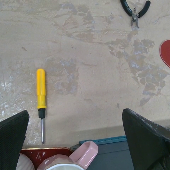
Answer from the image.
Does the red tray located at (x=45, y=153) lie left or right of the jaws?
1: left
2: right
1
Give the depth of the yellow-handled screwdriver located at (x=41, y=88) relative to the camera.
1: 301 mm
2: 139 mm
1
So how far away from us is the red tray located at (x=45, y=153) in this picture?
1: 402 mm
2: 574 mm
3: 197 mm
4: 281 mm
4
I'm aiming for the yellow-handled screwdriver located at (x=41, y=88): left or right from here?
1: left
2: right
1
Is the pink mug located at (x=84, y=157) less than 50 mm from the gripper's fingertips?
1: Yes
2: No
2
